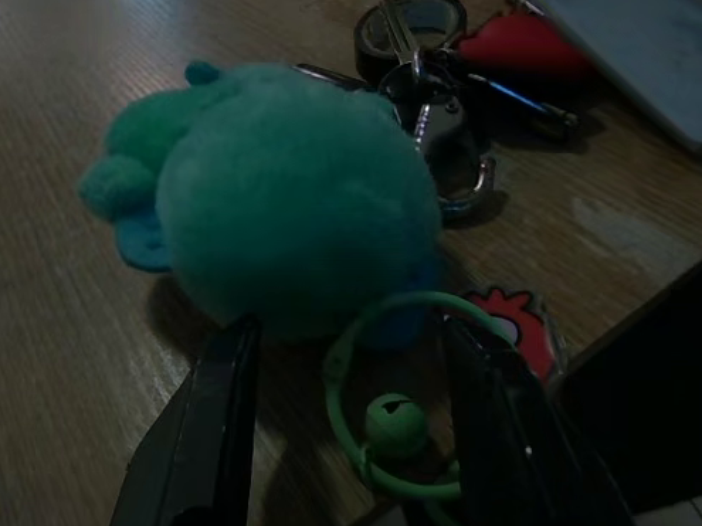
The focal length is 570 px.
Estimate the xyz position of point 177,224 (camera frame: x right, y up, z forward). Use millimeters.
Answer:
(-34, 7, 110)

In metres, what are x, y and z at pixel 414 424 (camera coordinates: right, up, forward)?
(0.012, -0.031, 0.111)

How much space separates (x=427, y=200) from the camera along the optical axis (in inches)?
4.89

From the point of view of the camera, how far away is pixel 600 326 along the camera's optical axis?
138 millimetres

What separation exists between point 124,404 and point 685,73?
19.4cm

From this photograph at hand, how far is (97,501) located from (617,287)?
12.9 cm

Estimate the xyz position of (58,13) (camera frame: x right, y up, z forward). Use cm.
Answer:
(-15.4, 13.1, 29.4)

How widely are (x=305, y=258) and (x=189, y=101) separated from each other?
0.057 meters

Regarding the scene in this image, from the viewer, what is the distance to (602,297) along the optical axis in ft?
0.470

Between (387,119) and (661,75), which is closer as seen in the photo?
(387,119)

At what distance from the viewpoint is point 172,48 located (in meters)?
0.250

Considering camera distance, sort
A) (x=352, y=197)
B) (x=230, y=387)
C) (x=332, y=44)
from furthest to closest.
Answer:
(x=332, y=44) → (x=352, y=197) → (x=230, y=387)

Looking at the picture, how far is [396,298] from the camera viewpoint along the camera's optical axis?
0.402 feet

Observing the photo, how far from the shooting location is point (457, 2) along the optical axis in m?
0.228

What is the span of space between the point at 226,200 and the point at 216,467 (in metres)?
0.053

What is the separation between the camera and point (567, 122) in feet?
0.593

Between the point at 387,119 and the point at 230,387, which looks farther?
the point at 387,119

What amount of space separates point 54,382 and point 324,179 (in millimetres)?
85

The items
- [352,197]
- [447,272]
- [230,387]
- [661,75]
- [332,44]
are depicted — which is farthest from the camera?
[332,44]

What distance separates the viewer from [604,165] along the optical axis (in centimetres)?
17.6

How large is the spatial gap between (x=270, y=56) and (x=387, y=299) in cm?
15.5

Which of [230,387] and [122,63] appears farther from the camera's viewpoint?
[122,63]

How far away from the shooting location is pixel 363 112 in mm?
119
